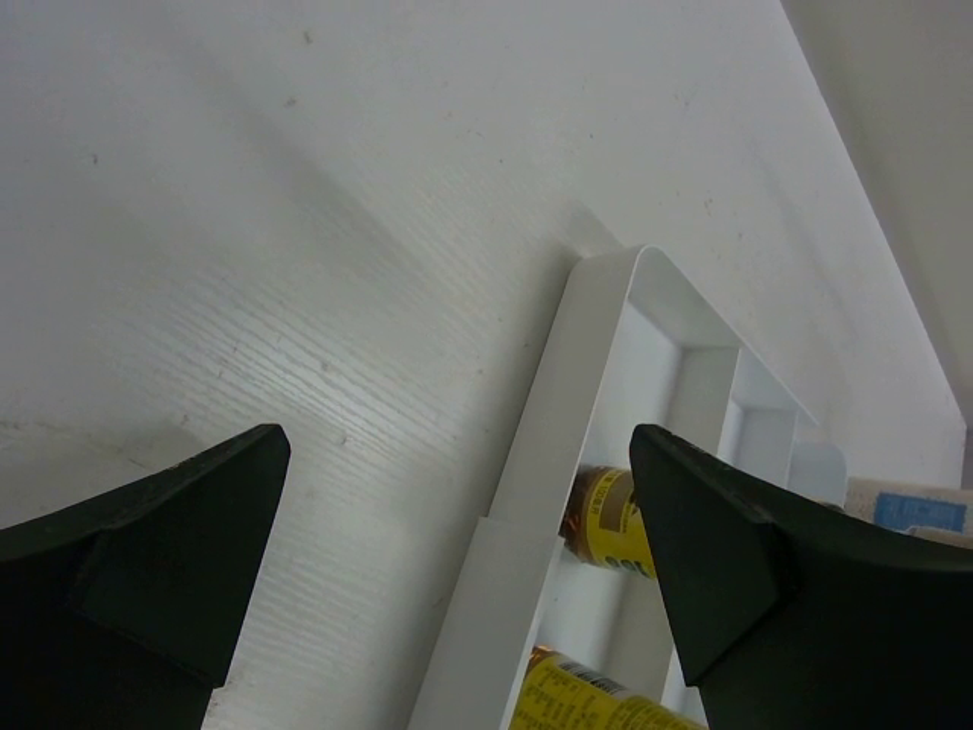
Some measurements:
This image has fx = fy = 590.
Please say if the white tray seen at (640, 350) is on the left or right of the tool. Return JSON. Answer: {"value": "right"}
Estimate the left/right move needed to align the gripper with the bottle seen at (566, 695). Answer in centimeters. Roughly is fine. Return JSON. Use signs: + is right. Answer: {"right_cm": 4}
